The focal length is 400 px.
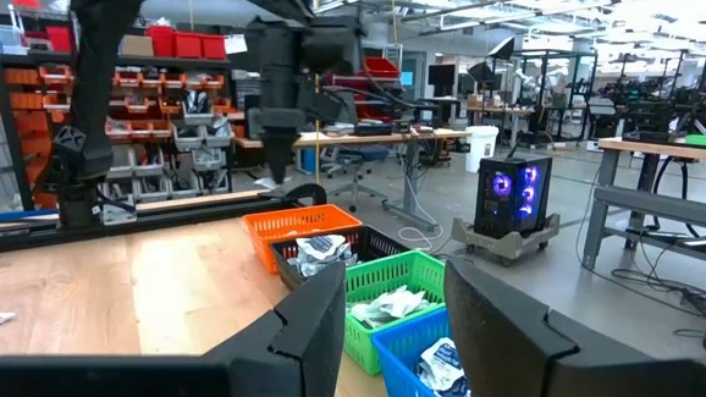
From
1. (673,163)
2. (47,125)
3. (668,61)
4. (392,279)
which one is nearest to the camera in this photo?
(392,279)

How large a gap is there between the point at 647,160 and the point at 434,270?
8.649 ft

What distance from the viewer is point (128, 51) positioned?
6.081ft

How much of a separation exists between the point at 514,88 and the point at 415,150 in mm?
2515

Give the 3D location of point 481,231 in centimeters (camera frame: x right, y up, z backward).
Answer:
(78.6, -20.2, -240.3)

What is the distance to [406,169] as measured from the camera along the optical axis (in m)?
3.02

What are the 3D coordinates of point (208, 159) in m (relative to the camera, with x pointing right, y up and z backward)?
(-0.779, 0.209, -2.139)

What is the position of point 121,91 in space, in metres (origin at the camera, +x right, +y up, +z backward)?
(-1.113, 0.516, -1.908)

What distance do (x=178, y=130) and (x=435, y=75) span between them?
3.34 metres

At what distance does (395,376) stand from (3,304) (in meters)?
0.46

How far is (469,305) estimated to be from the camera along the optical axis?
0.09m

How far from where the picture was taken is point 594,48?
4.74 m

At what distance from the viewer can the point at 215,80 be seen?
2091 mm

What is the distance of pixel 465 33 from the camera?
493.8 centimetres

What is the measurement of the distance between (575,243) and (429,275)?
257.4cm

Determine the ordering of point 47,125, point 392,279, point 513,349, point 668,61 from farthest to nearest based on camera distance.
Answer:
point 668,61 > point 47,125 > point 392,279 > point 513,349

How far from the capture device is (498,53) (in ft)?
15.38

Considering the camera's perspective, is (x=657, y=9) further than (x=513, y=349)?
Yes

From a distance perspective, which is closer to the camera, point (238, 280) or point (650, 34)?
point (238, 280)

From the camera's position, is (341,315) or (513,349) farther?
(341,315)

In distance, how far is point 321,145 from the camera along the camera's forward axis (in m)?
2.31

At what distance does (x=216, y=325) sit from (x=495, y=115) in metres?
4.93

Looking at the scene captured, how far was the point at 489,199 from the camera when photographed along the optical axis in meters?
2.34
